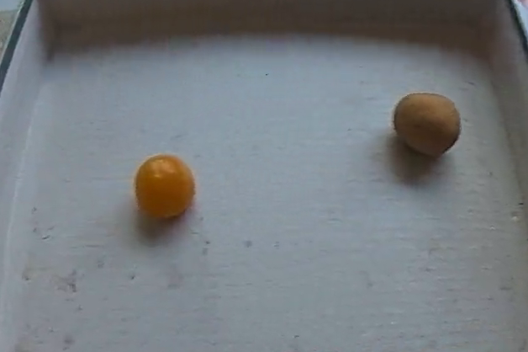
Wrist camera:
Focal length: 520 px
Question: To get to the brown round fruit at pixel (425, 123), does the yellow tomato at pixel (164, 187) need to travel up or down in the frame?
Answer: up

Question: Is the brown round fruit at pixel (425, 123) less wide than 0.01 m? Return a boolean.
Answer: false

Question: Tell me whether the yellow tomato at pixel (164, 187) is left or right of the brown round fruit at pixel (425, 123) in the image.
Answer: left

